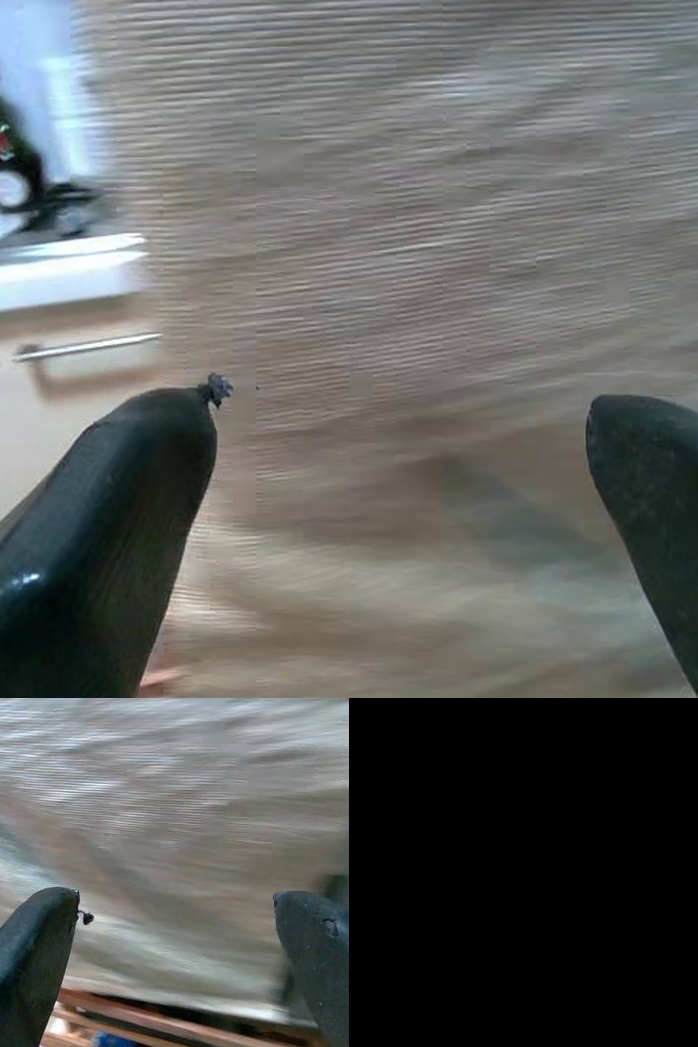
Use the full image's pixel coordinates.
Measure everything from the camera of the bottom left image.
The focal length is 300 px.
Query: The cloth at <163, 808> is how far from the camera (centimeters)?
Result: 17.8
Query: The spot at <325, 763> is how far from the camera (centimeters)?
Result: 15.0
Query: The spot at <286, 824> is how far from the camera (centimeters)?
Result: 16.9
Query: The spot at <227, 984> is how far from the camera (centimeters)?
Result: 26.2
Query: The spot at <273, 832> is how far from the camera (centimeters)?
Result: 17.3
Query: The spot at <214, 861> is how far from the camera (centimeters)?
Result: 19.2
